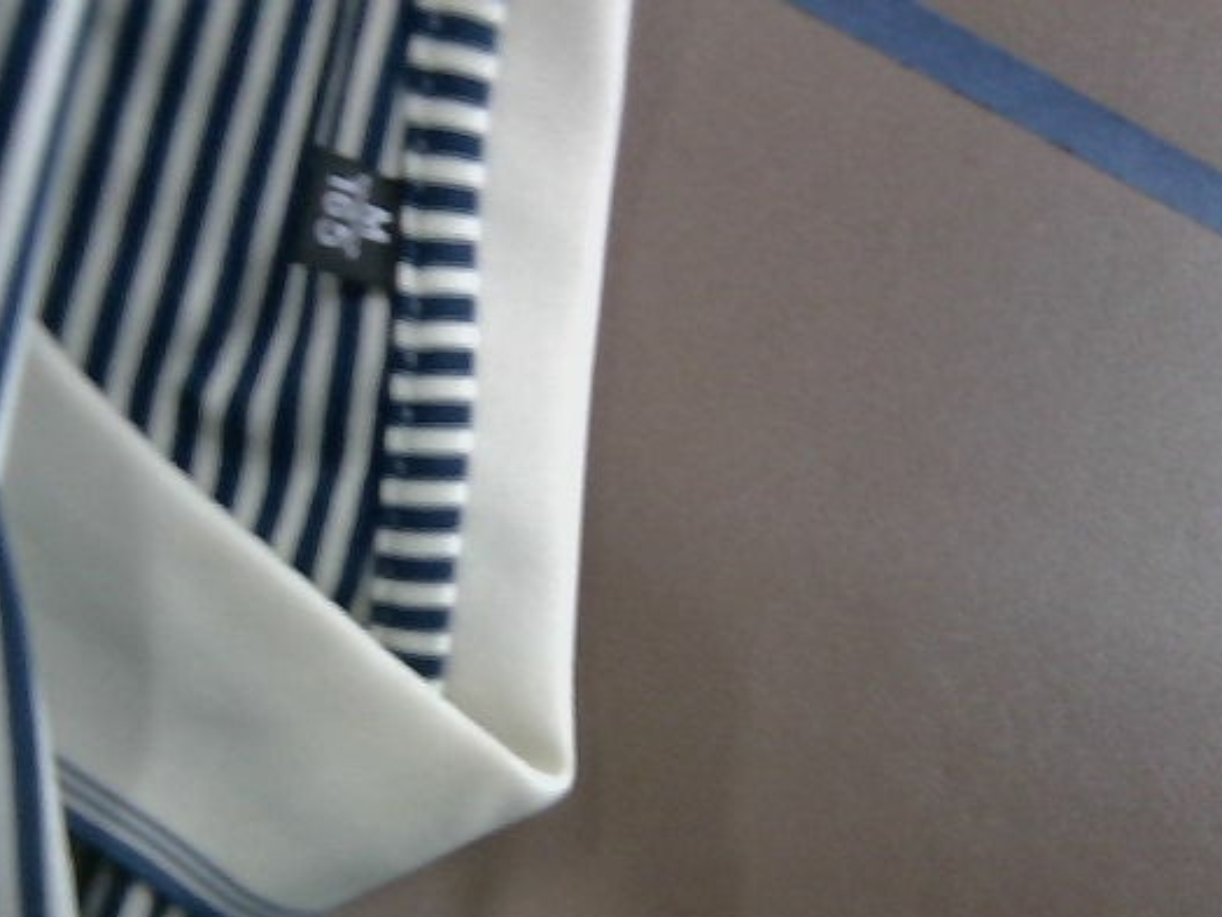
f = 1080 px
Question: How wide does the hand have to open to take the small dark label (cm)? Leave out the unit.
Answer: 1.1

